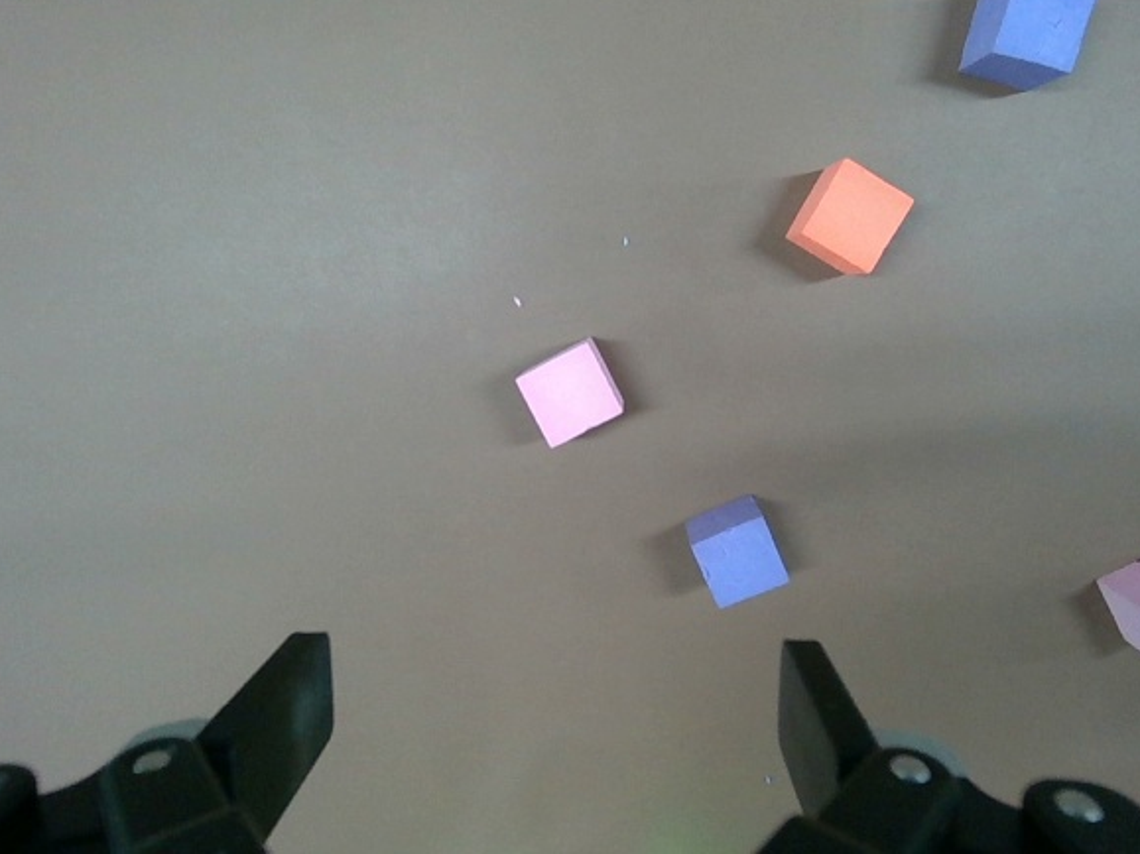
The span of the orange block @ (845, 225) from edge to edge is 6.8 centimetres.
The orange block @ (845, 225) appears at a camera distance of 55.5 centimetres.
The Euclidean distance from the blue block @ (1028, 22) to the orange block @ (845, 225) measures 18.5 centimetres.
